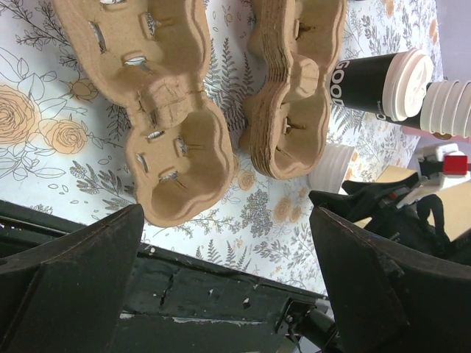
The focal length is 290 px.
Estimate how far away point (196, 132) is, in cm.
27.3
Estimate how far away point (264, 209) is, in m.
0.416
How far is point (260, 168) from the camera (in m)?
0.305
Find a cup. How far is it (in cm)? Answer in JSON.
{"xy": [385, 84], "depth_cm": 35.8}
